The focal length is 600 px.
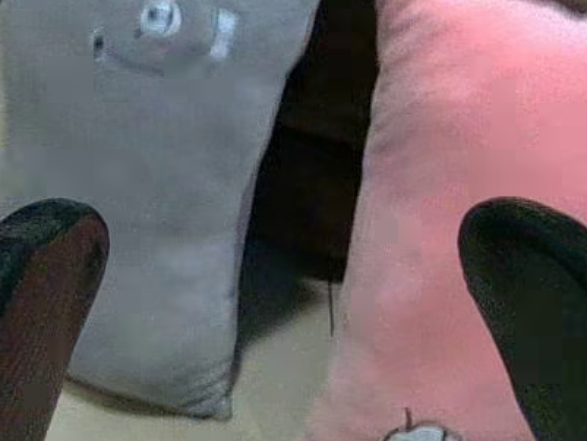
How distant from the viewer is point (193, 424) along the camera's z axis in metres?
0.541

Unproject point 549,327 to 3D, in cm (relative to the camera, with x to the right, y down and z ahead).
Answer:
(3.5, 1.4, 8.7)

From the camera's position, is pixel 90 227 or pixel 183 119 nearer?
pixel 90 227

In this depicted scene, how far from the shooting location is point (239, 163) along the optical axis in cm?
44.3

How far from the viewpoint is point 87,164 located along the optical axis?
40.9 centimetres

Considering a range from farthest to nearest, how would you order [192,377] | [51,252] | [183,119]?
[192,377]
[183,119]
[51,252]

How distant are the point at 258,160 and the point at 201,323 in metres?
0.147

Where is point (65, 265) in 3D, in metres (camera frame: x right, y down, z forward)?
(-0.032, 0.006, 0.083)

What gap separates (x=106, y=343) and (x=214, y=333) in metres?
0.090

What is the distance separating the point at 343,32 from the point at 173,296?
241mm

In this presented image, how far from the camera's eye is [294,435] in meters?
0.549

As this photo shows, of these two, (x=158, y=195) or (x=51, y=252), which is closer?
(x=51, y=252)

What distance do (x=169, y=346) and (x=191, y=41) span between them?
0.247m

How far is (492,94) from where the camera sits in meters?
0.364

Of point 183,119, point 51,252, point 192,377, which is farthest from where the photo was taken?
point 192,377

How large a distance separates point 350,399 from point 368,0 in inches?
11.28

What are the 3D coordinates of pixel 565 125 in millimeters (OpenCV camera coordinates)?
(158, -56, 364)

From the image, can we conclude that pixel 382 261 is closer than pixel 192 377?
Yes

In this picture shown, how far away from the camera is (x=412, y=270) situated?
1.323 feet

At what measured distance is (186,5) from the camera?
373 mm

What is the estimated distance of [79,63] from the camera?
1.262ft

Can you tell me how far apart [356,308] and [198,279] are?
129mm

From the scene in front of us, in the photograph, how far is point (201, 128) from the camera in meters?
0.405
